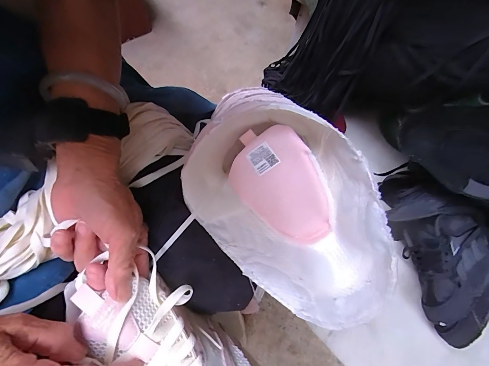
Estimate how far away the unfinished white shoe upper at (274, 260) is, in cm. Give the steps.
Edges: (201, 130), (395, 282)
Actual size: about 23.6 cm
Apparent size = sqrt((395 - 201)^2 + (282 - 130)^2) = 246 px
Focal length: about 280 px
Distance = focal length * actual size / apparent size = 280 * 23.6 / 246 = 26.9 cm
